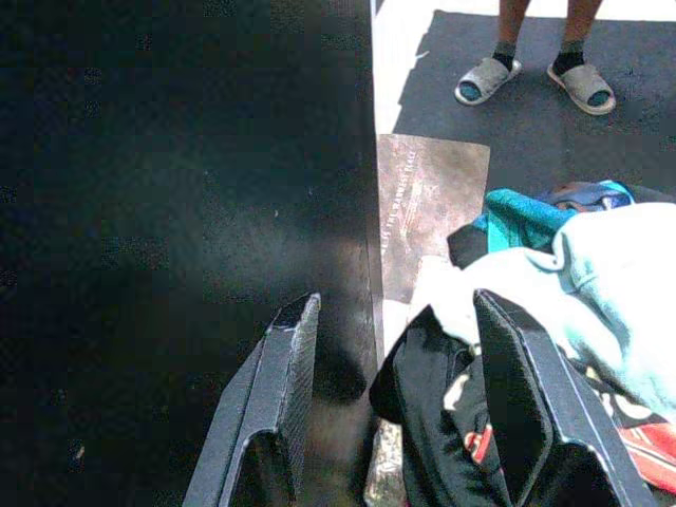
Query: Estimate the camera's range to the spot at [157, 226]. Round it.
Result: About 0.13 m.
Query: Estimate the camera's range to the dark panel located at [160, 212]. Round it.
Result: About 0.13 m.
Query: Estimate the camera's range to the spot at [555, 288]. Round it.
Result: About 0.28 m.
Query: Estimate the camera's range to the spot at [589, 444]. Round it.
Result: About 0.06 m.
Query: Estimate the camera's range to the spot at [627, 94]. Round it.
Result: About 1.13 m.
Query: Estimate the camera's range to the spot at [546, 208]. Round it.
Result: About 0.30 m.
